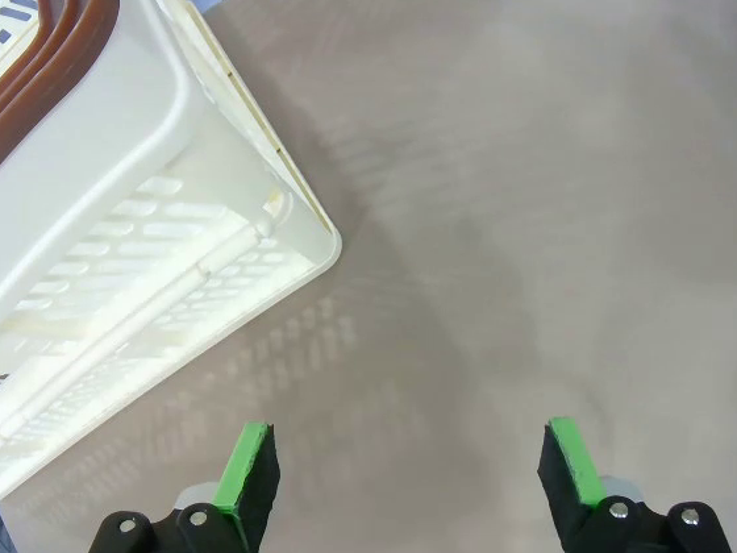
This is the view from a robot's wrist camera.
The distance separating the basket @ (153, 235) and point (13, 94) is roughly 8.0 cm.
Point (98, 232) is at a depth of 12.7 cm.
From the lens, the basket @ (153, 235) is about 14.7 cm away.
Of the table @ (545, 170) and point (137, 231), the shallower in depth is point (137, 231).
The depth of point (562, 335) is 23.6 cm.
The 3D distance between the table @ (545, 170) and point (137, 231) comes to 21.1 cm.
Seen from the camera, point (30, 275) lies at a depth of 11.2 cm.
